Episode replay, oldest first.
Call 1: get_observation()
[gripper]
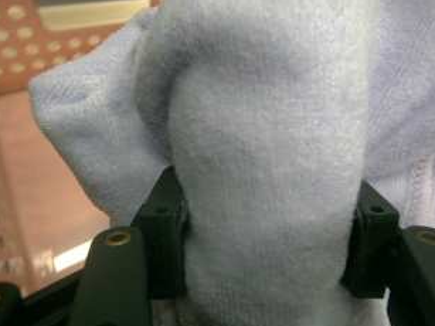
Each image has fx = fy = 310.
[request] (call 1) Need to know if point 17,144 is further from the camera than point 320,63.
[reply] Yep.
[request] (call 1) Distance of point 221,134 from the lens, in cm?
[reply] Approx. 7.0 cm.
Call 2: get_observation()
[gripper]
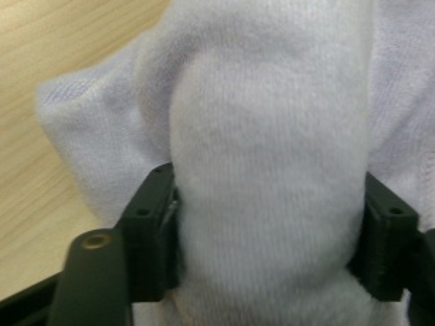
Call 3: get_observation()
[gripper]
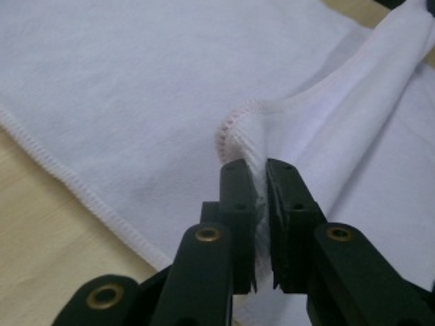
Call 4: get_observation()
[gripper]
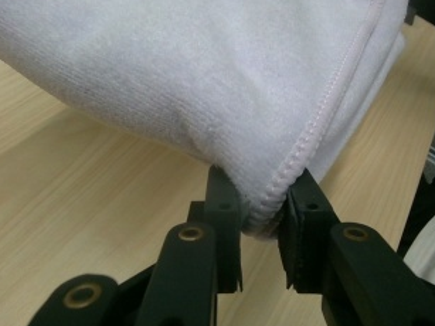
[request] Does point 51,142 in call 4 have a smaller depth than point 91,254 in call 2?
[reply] Nope.
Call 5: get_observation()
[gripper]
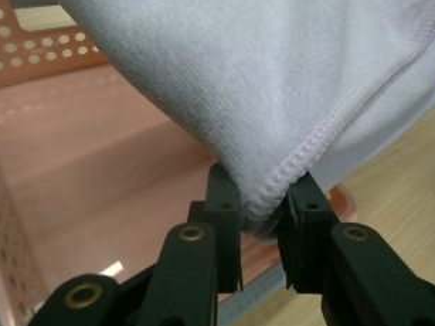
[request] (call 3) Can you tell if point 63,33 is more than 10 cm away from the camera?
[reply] Yep.
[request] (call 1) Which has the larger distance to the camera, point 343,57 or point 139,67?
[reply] Point 139,67.
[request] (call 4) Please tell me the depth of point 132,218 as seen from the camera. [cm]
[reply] Approx. 20.8 cm.
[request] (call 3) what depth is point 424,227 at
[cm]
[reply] Approx. 19.6 cm.
